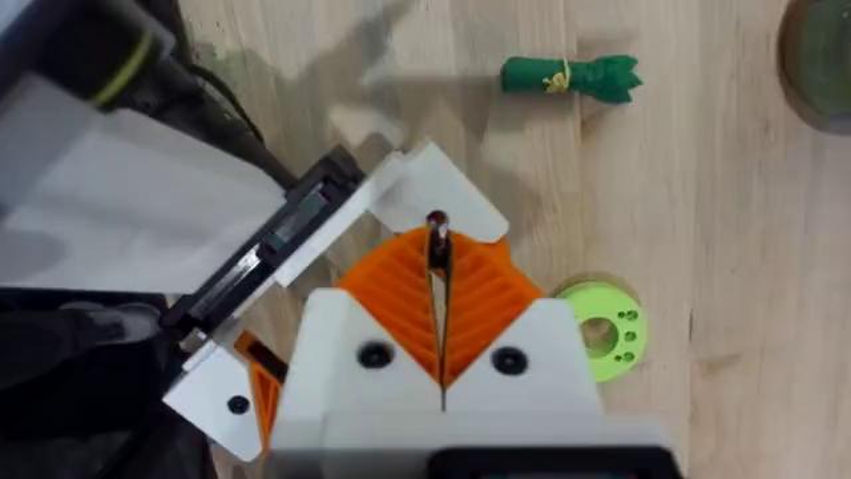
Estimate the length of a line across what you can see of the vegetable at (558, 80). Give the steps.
Actual span ≈ 9.8 cm
Endpoints: (500, 81), (641, 79)
Span in the image = √((641 - 500)² + (81 - 79)²) = 141 px
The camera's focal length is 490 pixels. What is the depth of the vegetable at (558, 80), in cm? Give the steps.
Distance from the camera = focal length · actual span / span in the image = 490 · 9.8 / 141 = 34.1 cm
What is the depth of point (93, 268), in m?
0.14
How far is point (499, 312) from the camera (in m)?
0.14
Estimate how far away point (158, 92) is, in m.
0.18
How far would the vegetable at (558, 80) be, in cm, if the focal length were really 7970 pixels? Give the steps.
Distance from the camera = focal length · actual span / span in the image = 7970 · 9.8 / 141 = 553.9 cm
